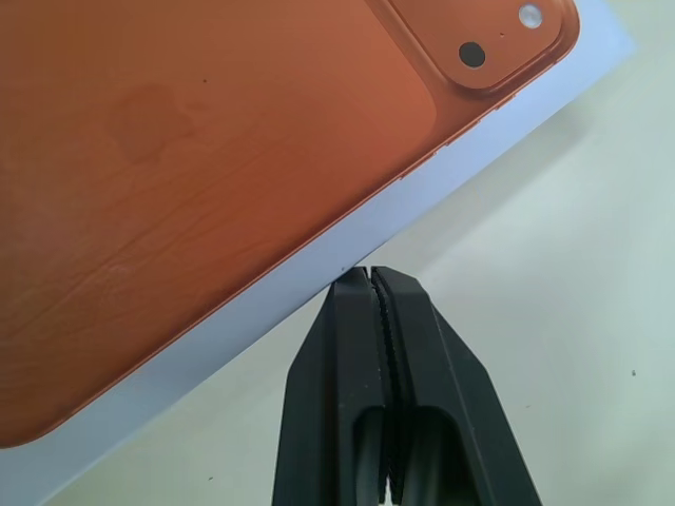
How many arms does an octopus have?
An octopus has eight arms.

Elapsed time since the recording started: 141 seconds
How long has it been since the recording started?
It has been 141 seconds since the recording started.

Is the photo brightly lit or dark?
Brightly lit

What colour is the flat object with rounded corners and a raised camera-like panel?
It is orange.

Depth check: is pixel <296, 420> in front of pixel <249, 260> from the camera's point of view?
Yep.

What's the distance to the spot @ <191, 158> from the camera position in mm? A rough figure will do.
About 97 millimetres from the camera.

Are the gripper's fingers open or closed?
Closed, or very nearly

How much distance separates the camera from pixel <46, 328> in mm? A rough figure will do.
Estimated at 89 millimetres.

